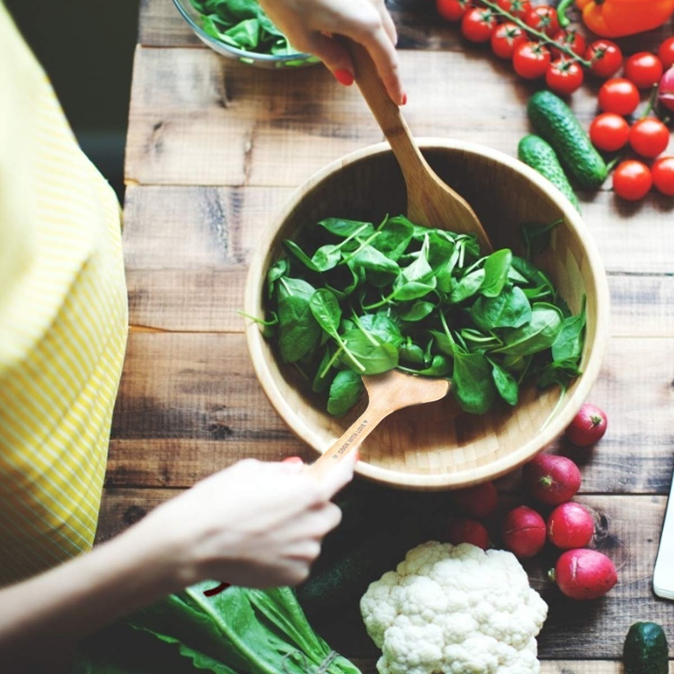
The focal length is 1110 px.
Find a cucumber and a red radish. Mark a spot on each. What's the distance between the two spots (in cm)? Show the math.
Cucumber: at (358, 569), depth ≈ 82.7 cm
Red radish: at (583, 573), depth ≈ 81.8 cm
Gap in the image plane ≈ 16.7 cm
Depth gap = 82.7 - 81.8 = 0.9 cm
Total distance = sqrt(gap in the image plane^2 + depth gap^2) = sqrt(16.7^2 + 0.9^2) = 16.7 cm
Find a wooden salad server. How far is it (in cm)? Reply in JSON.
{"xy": [411, 159], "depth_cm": 79.5}
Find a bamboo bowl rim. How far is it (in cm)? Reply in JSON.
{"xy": [460, 474], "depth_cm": 74.1}
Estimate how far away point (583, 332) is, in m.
0.79
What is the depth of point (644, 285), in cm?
88.7
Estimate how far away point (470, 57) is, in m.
0.93
